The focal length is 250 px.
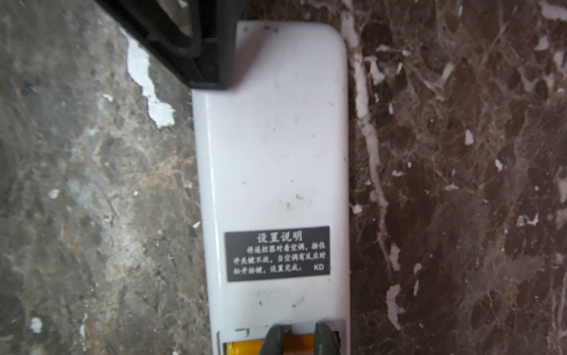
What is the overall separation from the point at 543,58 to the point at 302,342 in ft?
0.517

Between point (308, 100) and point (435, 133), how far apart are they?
0.064 metres

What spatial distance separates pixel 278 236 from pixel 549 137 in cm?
13.7

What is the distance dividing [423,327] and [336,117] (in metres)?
0.103

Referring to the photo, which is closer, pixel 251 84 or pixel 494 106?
pixel 251 84

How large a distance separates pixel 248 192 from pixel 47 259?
0.083 m

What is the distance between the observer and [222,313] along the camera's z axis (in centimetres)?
8.8

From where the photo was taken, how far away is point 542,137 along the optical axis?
4.52 inches

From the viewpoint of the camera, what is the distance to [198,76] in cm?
7.8

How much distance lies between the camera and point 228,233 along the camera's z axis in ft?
0.282

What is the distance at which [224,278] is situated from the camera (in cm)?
8.7

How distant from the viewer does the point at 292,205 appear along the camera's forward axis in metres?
0.087

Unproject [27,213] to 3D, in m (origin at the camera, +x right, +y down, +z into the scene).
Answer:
(-0.095, 0.013, 0.098)

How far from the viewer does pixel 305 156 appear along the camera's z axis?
8.6 centimetres

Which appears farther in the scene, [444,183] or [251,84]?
[444,183]

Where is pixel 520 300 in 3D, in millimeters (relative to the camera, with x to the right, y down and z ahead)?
(121, 58, 118)

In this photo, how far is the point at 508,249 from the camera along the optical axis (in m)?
0.116

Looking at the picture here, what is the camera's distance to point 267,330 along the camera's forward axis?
8.9cm

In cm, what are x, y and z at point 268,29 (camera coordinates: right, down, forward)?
(-0.5, -4.4, 8.4)

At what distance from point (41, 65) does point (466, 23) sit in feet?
0.546
